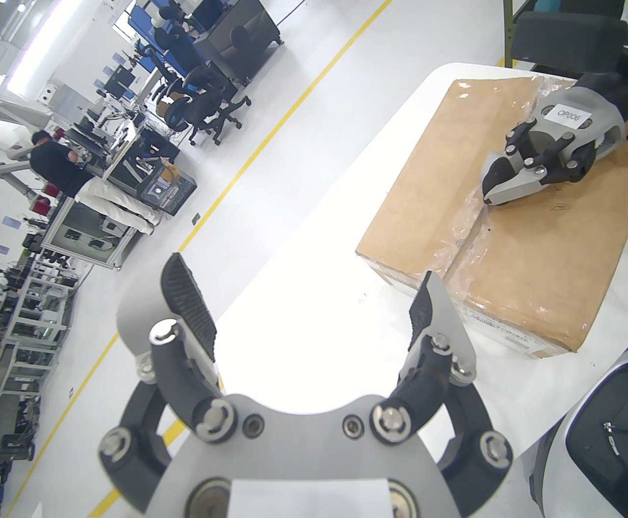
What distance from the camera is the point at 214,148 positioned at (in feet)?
9.221

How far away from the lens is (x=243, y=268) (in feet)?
5.583

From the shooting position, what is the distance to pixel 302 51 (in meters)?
2.486

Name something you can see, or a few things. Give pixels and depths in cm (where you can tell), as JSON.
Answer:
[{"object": "cardboard box", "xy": [515, 254], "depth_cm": 22.3}, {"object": "white sticker", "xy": [568, 114]}, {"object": "pale printed strip", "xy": [495, 330]}]

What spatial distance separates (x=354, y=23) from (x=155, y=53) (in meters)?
2.281

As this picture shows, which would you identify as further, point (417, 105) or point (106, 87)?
point (106, 87)

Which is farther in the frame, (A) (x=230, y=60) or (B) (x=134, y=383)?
(A) (x=230, y=60)

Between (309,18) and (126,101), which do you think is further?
(126,101)

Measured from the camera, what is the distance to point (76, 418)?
2249mm

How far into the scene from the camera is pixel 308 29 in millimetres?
2628

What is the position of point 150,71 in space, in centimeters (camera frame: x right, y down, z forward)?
(-300.6, -367.9, 424.8)

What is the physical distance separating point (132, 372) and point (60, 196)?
2490 millimetres

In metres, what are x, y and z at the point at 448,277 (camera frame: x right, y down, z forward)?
(0.155, 0.017, 0.250)

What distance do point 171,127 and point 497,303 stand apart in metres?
3.787

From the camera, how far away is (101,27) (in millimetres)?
3925

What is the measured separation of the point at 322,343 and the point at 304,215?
1.175 meters

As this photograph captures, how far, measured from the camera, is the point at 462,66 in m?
0.528

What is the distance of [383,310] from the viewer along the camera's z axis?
0.440 metres
